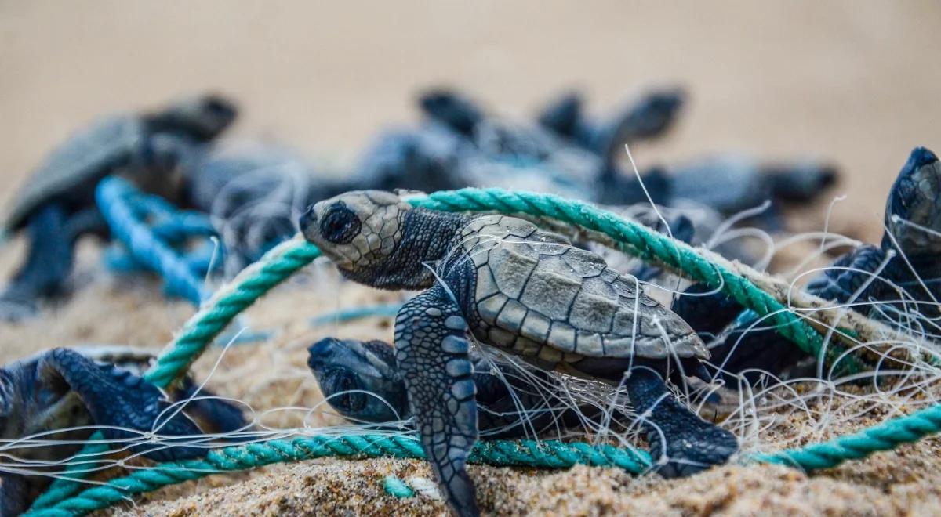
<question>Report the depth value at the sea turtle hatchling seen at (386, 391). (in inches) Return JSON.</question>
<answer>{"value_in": 7.0}</answer>
